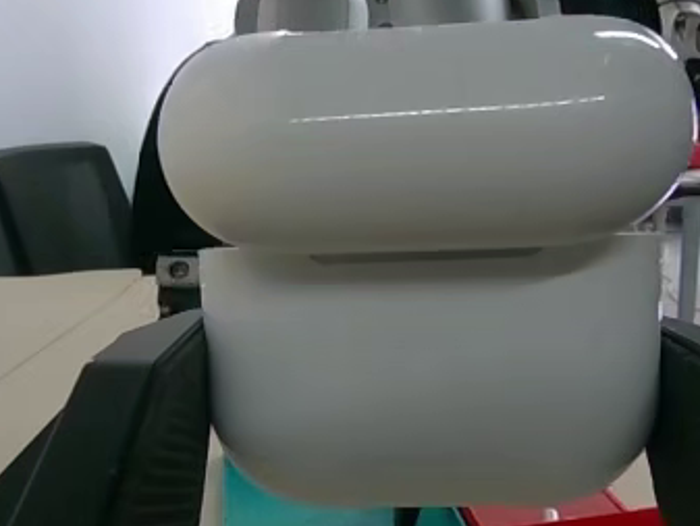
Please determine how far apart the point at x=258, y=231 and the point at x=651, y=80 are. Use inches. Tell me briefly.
Best guess: 1.6in.

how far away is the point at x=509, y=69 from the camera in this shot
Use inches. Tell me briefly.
Maybe 3.1in.

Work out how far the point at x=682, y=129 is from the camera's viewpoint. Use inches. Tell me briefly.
Somewhere near 3.1in.

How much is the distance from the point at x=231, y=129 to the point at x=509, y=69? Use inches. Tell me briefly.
Straight line: 1.1in.

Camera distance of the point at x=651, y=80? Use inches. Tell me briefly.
About 3.1in.

